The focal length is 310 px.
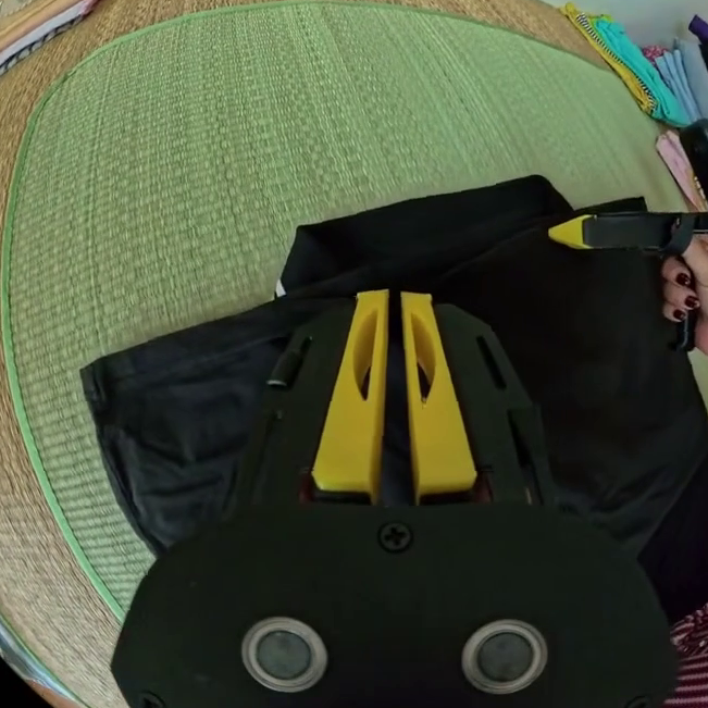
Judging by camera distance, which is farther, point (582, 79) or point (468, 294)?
point (582, 79)

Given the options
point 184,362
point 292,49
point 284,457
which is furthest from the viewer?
point 292,49

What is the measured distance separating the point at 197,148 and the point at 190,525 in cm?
20.6

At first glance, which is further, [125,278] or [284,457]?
[125,278]

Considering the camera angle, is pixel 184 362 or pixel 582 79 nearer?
pixel 184 362

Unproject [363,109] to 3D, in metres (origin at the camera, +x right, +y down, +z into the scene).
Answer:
(0.002, -0.168, 0.167)

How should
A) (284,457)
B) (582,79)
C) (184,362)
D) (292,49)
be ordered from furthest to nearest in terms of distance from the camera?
(582,79)
(292,49)
(184,362)
(284,457)

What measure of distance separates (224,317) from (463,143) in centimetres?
20.6

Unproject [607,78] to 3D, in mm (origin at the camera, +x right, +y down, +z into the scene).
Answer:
(446, -480, 265)

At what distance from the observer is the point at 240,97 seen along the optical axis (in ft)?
0.49

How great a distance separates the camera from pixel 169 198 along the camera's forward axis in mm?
142

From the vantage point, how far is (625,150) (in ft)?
0.80

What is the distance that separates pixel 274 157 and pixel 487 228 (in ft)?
0.47

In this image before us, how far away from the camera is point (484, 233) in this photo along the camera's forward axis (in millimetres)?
172

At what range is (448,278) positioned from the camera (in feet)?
0.58

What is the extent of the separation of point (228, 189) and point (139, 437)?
138 millimetres

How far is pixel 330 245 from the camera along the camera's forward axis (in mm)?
148

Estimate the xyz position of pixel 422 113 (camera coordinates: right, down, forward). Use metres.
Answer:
(0.047, -0.179, 0.178)

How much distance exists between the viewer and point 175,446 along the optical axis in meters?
0.13

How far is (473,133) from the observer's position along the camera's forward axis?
186 mm

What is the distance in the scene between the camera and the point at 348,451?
0.235 feet

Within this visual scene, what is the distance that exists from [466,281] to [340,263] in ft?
0.27

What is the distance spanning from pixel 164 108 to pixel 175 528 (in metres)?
0.25
